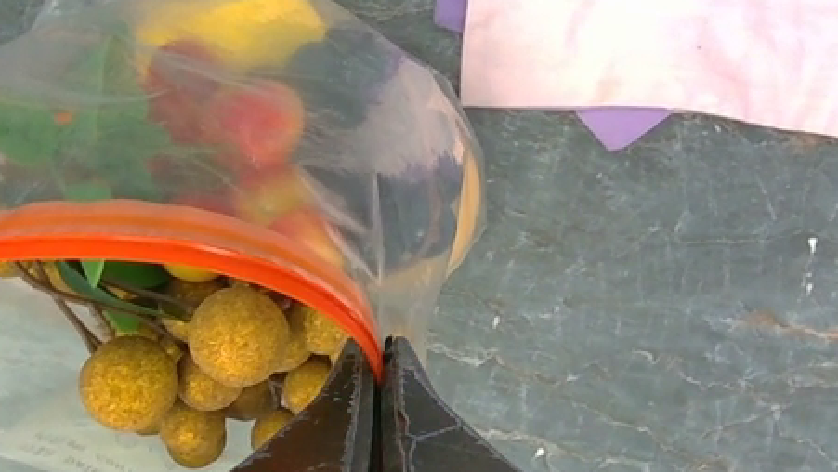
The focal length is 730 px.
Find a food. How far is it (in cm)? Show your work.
Position in the image: (130, 374)
Edges: (94, 418), (163, 349)
Span in the image = sqrt((163 - 94)^2 + (418 - 349)^2) = 98 px
Physical span: about 2.7 cm
Distance = focal length * physical span / span in the image = 730 * 2.7 / 98 = 20.1 cm
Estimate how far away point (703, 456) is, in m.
0.405
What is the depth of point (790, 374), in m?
0.401
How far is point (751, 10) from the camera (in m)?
0.352
